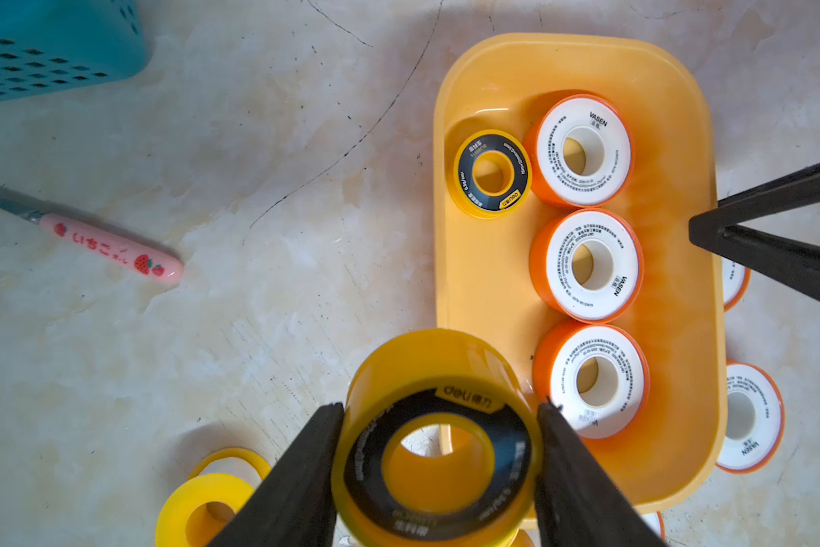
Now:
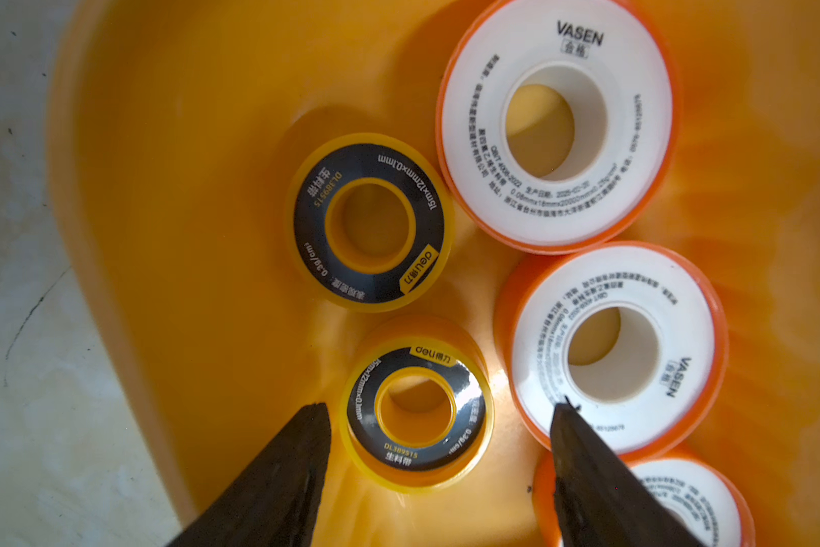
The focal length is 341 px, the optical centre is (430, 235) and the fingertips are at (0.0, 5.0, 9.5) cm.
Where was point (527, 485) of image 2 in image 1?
[531, 354]
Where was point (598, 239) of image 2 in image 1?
[593, 205]
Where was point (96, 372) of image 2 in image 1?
[300, 247]
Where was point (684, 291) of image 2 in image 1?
[627, 243]
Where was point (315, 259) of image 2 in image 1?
[464, 180]
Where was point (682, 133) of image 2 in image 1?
[633, 175]
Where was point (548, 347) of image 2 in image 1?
[564, 252]
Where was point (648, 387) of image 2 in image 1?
[605, 286]
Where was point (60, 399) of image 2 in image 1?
[272, 259]
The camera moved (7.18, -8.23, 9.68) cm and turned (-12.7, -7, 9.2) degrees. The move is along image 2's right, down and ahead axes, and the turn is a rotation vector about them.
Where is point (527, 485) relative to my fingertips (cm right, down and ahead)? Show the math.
Match in image 1: (531, 354)
Lens distortion: small
With the camera's turn undone = (531, 354) rotated by (12.7, 7, -9.2) degrees = (584, 257)
Disparity in y = 257 - 485 = -228 px
Pixels from centre = 257 - 235 = 22 px
Depth = (focal length · move down - pixels from centre · move ahead) / disparity = (341 · (-8.23) - 22 · 9.68) / (-228) = (-2806.43 - 212.96) / (-228) = -3019.39 / (-228) = 13.2 cm
Right of the camera ≈ 3.8 cm
Down from the camera ≈ 9.1 cm
Offset = (right, down, depth) - fingertips = (3.8, 9.1, 13.2) - (0.0, 5.0, 9.5) = (3.8, 4.1, 3.7) cm
Between the fingers? no
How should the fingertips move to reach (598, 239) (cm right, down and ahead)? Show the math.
Match in image 1: (593, 205)
Lens distortion: small
With the camera's turn undone = (593, 205) rotated by (12.7, 7, -9.2) degrees = (644, 88)
Disparity in y = 88 - 239 = -151 px
Pixels from centre = 88 - 235 = -147 px
Depth = (focal length · move down - pixels from centre · move ahead) / disparity = (341 · (-8.23) - (-147) · 9.68) / (-151) = (-2806.43 - (-1422.96)) / (-151) = -1383.47 / (-151) = 9.2 cm
Right of the camera = (x - centre x) · depth / focal length = (598 - 430) · 9.2 / 341 = 4.5 cm
Down from the camera = (y - centre y) · depth / focal length = (239 - 235) · 9.2 / 341 = 0.1 cm
Offset = (right, down, depth) - fingertips = (4.5, 0.1, 9.2) - (0.0, 5.0, 9.5) = (4.5, -4.9, -0.3) cm
Between the fingers? no
